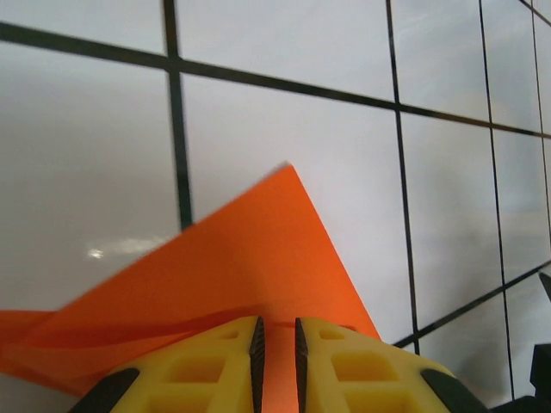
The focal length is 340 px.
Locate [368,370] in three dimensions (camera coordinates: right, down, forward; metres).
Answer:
(0.020, 0.035, 0.073)

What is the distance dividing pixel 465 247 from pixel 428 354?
0.202 feet

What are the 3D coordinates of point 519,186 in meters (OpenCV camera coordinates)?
(0.169, -0.015, 0.232)

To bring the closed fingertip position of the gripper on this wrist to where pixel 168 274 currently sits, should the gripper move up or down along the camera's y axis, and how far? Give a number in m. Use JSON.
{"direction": "up", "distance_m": 0.018}

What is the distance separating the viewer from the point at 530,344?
0.754 ft

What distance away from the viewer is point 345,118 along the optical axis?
12.6cm

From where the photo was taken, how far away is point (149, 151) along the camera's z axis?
0.08 m

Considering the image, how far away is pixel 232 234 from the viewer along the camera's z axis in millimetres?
95

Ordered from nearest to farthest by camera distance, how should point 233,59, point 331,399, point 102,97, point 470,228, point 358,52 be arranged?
point 331,399, point 102,97, point 233,59, point 358,52, point 470,228

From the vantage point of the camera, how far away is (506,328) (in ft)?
0.68

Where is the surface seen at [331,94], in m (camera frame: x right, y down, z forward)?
(0.020, -0.041, 0.122)

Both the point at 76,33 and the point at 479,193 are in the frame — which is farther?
the point at 479,193

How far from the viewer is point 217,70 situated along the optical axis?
95 millimetres

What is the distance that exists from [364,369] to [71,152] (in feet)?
0.26

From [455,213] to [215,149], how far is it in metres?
0.14

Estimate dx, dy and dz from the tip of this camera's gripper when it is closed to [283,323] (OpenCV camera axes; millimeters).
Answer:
(2, 1, 10)

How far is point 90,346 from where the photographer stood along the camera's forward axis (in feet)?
0.24

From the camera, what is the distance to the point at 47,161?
70mm

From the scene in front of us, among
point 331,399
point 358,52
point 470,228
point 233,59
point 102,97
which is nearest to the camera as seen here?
point 331,399

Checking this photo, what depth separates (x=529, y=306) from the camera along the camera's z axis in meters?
0.23

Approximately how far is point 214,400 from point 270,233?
0.175ft

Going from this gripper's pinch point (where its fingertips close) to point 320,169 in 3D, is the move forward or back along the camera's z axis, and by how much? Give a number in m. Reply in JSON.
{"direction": "forward", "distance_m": 0.023}

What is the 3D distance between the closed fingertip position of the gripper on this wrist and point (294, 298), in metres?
0.02

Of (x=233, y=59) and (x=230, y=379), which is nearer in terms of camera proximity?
(x=230, y=379)

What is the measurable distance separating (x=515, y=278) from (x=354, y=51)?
0.615 ft

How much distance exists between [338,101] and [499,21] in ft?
0.60

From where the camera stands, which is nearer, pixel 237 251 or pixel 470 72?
pixel 237 251
